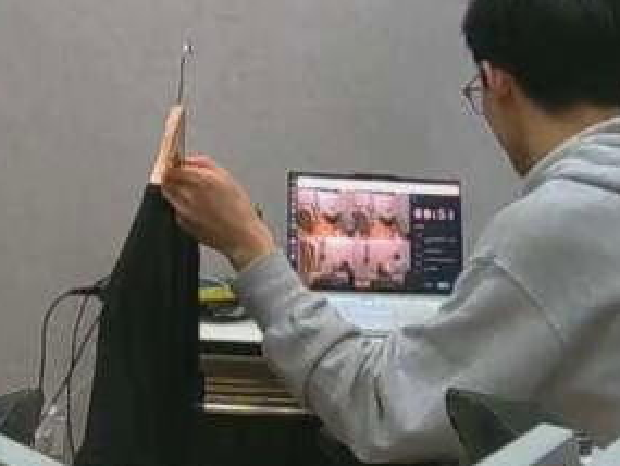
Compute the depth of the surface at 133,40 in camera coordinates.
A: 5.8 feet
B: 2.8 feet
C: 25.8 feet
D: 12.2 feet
A
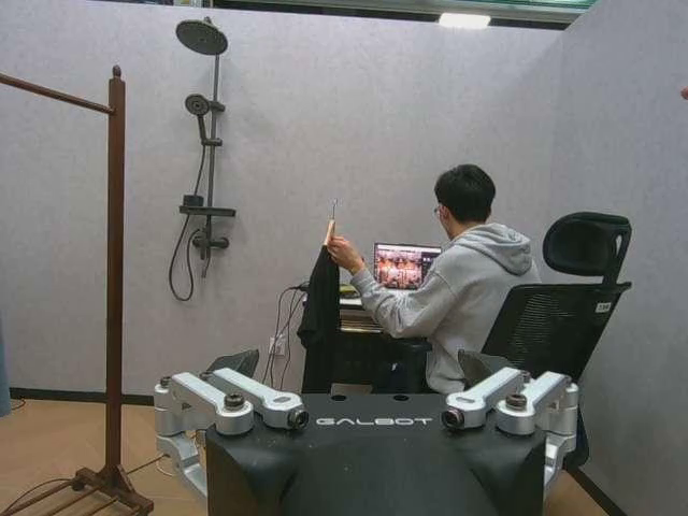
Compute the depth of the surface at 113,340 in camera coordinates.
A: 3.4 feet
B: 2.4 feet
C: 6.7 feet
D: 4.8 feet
D
